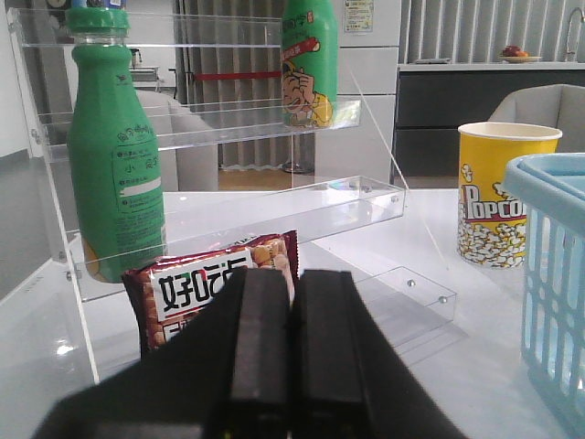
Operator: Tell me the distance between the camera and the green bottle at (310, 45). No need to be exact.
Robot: 48 cm
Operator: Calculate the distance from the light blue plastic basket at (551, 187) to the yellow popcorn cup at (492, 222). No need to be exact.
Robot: 29 cm
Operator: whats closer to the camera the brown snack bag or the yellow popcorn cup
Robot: The brown snack bag
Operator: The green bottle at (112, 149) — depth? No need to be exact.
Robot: 33 cm
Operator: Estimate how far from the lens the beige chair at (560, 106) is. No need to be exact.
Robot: 157 cm
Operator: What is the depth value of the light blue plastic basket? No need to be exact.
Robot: 30 cm
